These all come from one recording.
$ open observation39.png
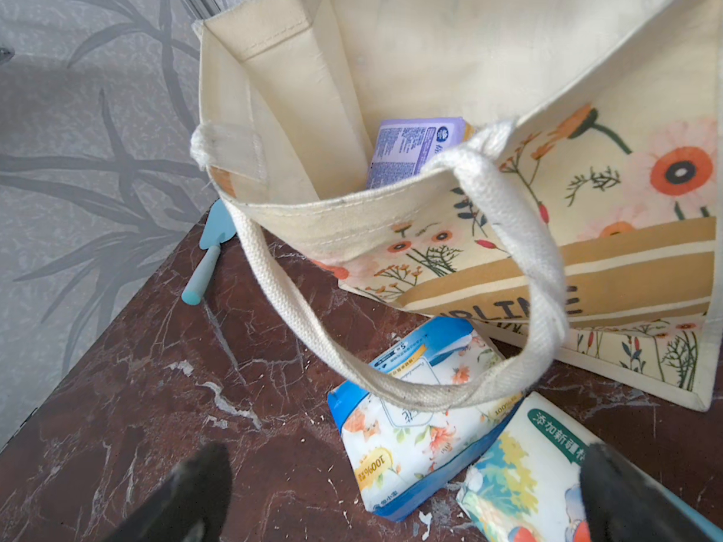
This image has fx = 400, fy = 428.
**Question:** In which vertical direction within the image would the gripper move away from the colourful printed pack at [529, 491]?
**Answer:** up

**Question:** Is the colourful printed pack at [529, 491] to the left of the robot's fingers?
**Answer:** no

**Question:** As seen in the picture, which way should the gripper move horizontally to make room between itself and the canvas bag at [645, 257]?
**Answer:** left

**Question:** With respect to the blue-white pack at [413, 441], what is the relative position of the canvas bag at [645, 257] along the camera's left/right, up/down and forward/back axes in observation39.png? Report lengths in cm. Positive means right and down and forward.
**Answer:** 12.4, -12.3, -6.2

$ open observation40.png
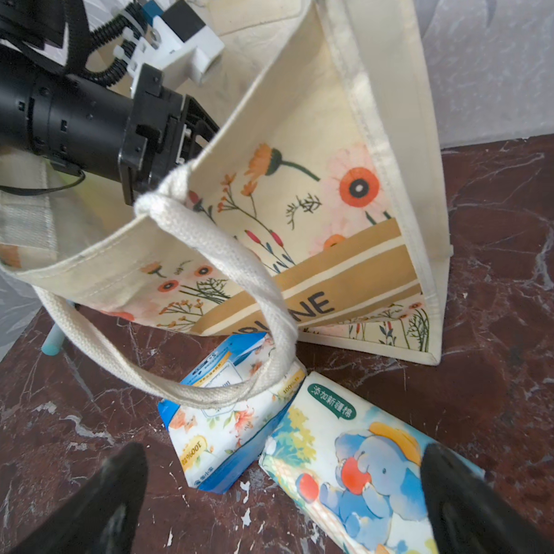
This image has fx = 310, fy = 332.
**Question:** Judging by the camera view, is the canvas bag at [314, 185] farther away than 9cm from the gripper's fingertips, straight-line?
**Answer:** yes

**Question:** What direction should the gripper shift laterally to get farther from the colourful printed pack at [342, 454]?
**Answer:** left

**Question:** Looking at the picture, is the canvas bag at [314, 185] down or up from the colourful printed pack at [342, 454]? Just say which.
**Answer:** up

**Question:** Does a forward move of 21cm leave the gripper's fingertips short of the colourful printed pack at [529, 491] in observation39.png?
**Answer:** no

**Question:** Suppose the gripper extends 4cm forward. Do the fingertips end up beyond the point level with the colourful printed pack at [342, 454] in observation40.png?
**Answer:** no

